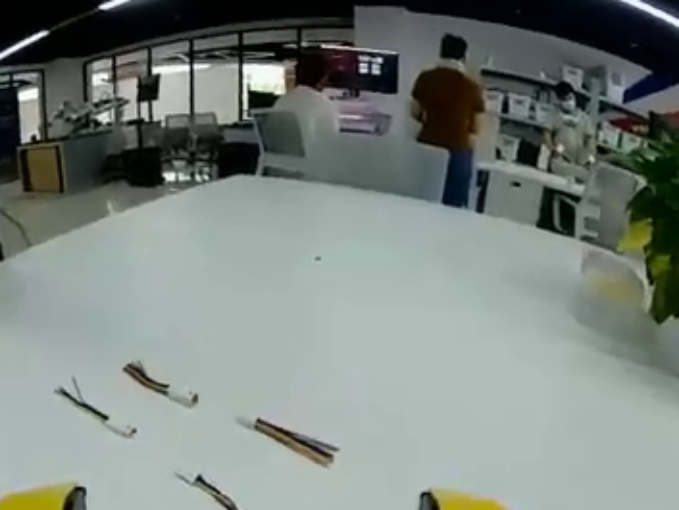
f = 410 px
<question>am i right that pixel (543, 110) is further from camera than the smooth white desk @ (479, 330)
Return a boolean.</question>
<answer>true</answer>
<question>am i right that pixel (310, 164) is further from camera than pixel (572, 229)
Return a boolean.</question>
<answer>false</answer>
<question>am i right that pixel (464, 251) is further from camera than pixel (435, 168)
Return a boolean.</question>
<answer>false</answer>
<question>am i right that pixel (579, 260) is further from camera than pixel (251, 178)
Return a boolean.</question>
<answer>false</answer>
<question>Calculate the distance from pixel (435, 168) to the smooth white desk @ (479, 330).</question>
<answer>A string stretched from pixel (435, 168) to the smooth white desk @ (479, 330) would measure 0.78m.</answer>
<question>Could you work out the distance between pixel (543, 110) and pixel (579, 260)?</question>
<answer>From pixel (543, 110) to pixel (579, 260) it is 5.39m.</answer>
<question>dist pixel (310, 164) to pixel (464, 251)?</question>
<answer>The vector from pixel (310, 164) to pixel (464, 251) has a length of 0.71m.</answer>
